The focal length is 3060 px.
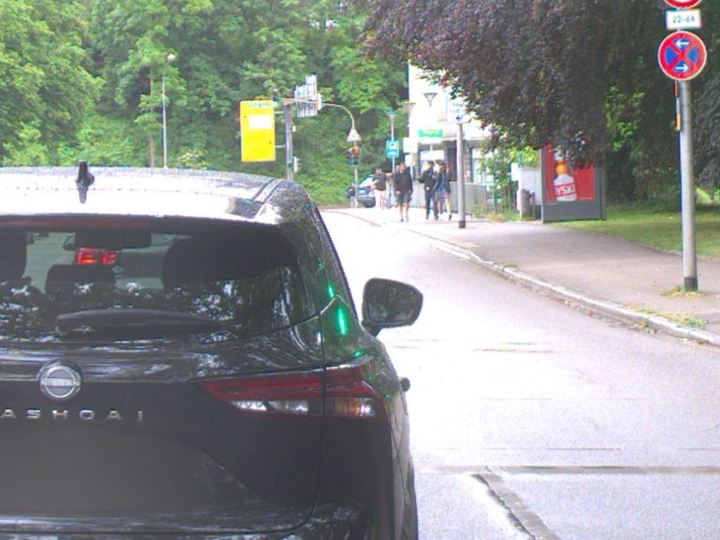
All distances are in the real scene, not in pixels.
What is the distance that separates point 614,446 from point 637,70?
48.9m

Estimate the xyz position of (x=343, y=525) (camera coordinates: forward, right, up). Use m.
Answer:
(7.46, -0.04, -0.62)

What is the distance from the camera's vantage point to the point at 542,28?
5368 centimetres

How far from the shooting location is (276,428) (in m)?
7.52

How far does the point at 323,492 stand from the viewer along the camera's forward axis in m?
7.46

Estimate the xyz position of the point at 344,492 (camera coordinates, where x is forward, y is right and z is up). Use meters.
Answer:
(7.47, -0.04, -0.54)

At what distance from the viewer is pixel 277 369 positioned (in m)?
7.46

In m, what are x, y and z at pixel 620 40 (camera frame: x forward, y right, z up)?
(61.20, 5.17, 4.54)

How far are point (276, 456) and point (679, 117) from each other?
58421 mm

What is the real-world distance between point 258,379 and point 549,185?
2832 inches

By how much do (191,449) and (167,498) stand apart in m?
0.14

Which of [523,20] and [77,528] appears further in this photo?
[523,20]

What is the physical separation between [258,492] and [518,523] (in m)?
7.05

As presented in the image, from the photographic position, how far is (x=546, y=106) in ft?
205

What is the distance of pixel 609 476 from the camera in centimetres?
1727

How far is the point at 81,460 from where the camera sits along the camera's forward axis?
7.43 meters

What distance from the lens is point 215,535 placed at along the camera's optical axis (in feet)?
24.4

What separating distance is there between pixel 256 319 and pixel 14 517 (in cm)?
76

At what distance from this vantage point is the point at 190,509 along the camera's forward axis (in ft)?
24.4

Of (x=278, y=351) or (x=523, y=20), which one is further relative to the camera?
(x=523, y=20)
